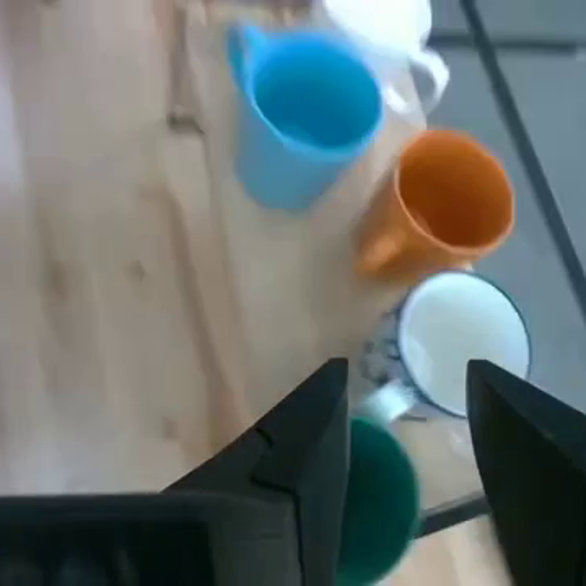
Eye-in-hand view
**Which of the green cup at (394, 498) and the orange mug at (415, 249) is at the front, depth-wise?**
green cup

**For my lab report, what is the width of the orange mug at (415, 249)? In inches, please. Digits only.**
3.1

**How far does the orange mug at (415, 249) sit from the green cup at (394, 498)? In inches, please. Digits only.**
5.7

